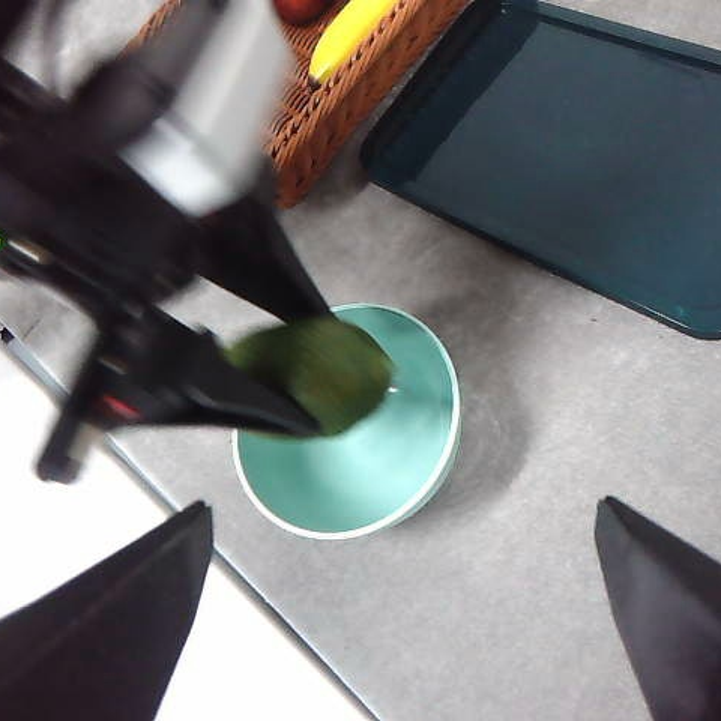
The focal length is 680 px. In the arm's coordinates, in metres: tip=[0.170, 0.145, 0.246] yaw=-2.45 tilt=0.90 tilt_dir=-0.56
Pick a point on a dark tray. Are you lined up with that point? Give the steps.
Dark tray: at (667, 171)
Going straight down, the gripper lands at: (577, 632)
Offset right in the picture ≈ 0.075 m
Offset up in the picture ≈ 0.236 m
Picture right, in the arm's axes = (cos(yaw), sin(yaw)) = (cos(-2.45), sin(-2.45)) = (-0.770, -0.638)
Picture up, in the arm's axes = (-sin(yaw), cos(yaw)) = (0.638, -0.770)
Move = offset right × picture right + offset up × picture up = 0.075 × (-0.770, -0.638) + 0.236 × (0.638, -0.770) = (0.093, -0.230) m
Target = tip + move = (0.170, 0.145) + (0.093, -0.230) = (0.263, -0.085) m
Length of the move = √(0.093² + (-0.230)²) = 0.248 m
Lined up (within 0.02 m)? 0.248 ≥ 0.02, so no
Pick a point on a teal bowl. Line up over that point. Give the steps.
Teal bowl: at (350, 484)
Going straight down, the gripper lands at: (577, 632)
Offset right in the picture ≈ -0.111 m
Offset up in the picture ≈ 0.075 m
Picture right, in the arm's axes = (cos(yaw), sin(yaw)) = (cos(-2.45), sin(-2.45)) = (-0.770, -0.638)
Picture up, in the arm's axes = (-sin(yaw), cos(yaw)) = (0.638, -0.770)
Move = offset right × picture right + offset up × picture up = -0.111 × (-0.770, -0.638) + 0.075 × (0.638, -0.770) = (0.133, 0.013) m
Target = tip + move = (0.170, 0.145) + (0.133, 0.013) = (0.303, 0.158) m
Length of the move = √(0.133² + 0.013²) = 0.134 m
Lined up before moving (within 0.02 m)? 0.134 ≥ 0.02, so no
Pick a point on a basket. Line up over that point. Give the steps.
Basket: at (317, 120)
Going straight down, the gripper lands at: (577, 632)
Offset right in the picture ≈ -0.113 m
Offset up in the picture ≈ 0.279 m
Picture right, in the arm's axes = (cos(yaw), sin(yaw)) = (cos(-2.45), sin(-2.45)) = (-0.770, -0.638)
Picture up, in the arm's axes = (-sin(yaw), cos(yaw)) = (0.638, -0.770)
Move = offset right × picture right + offset up × picture up = -0.113 × (-0.770, -0.638) + 0.279 × (0.638, -0.770) = (0.265, -0.143) m
Target = tip + move = (0.170, 0.145) + (0.265, -0.143) = (0.435, 0.002) m
Length of the move = √(0.265² + (-0.143)²) = 0.301 m
Lined up before moving (within 0.02 m)? 0.301 ≥ 0.02, so no
